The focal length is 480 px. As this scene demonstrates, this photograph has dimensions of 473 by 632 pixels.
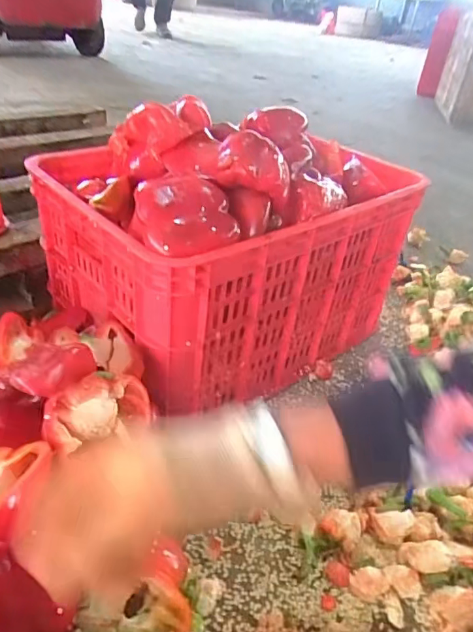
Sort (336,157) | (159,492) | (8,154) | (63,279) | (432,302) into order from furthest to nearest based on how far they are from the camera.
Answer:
(8,154) > (432,302) > (336,157) > (63,279) > (159,492)

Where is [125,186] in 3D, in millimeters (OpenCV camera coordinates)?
(-132, -154, 574)

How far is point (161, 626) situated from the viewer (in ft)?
1.445

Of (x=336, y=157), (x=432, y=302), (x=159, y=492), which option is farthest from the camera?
(x=432, y=302)

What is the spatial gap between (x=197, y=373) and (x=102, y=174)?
0.346m

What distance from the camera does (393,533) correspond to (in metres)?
0.556

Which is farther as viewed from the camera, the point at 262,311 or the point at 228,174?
the point at 262,311

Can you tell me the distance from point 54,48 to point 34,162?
7.608 feet

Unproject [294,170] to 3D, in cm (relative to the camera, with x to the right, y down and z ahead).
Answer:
(7.5, -18.9, 62.7)

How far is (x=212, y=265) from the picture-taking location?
0.489m

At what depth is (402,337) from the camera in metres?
0.917

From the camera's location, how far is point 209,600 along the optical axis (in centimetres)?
48.8

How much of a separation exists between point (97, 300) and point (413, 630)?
1.675 feet

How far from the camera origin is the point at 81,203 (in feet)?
1.782

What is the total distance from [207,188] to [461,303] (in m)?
0.645

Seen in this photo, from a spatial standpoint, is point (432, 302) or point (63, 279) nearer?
point (63, 279)

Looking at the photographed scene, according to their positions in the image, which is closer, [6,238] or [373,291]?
[6,238]

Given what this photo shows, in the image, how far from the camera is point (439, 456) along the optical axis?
0.293 metres

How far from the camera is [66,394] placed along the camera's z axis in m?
0.449

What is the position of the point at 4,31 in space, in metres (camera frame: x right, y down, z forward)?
(-1.080, -1.326, 2.252)

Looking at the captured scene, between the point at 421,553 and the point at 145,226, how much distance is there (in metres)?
0.455

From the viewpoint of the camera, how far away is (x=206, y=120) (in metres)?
0.578

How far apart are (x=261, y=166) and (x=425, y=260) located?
78.1cm
